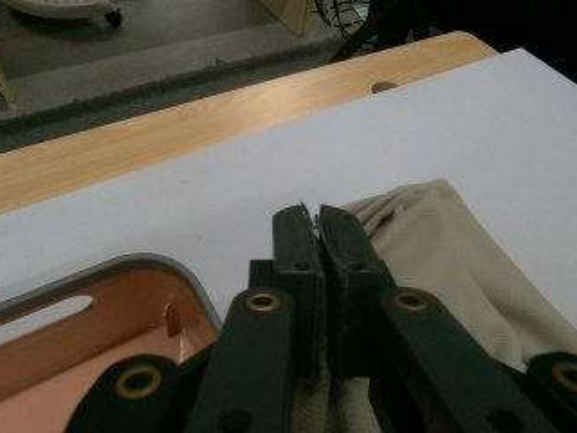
- further back: the spot at (386, 29) or the spot at (532, 228): the spot at (386, 29)
- the spot at (231, 294) depth from viewpoint: 0.306 metres
- Euclidean distance the spot at (532, 228) to the spot at (105, 65): 1.472 metres
- more distant of the spot at (9, 121) / the spot at (251, 109): the spot at (9, 121)
- the spot at (105, 65) distance from viewpoint: 1.401 metres
- camera range to the spot at (154, 24): 1.601 metres
